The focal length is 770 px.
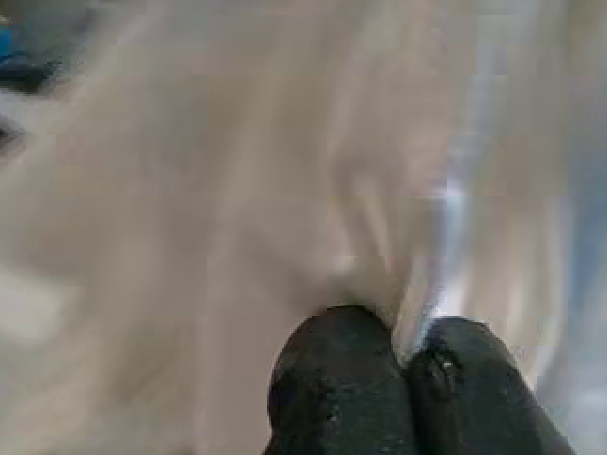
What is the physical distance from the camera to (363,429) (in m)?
0.06

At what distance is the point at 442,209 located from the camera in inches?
3.36

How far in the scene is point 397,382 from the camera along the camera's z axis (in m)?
0.07

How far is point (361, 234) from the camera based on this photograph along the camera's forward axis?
9.3cm

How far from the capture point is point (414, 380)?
0.07 m

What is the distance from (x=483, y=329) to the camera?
78 millimetres

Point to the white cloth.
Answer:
[478, 117]
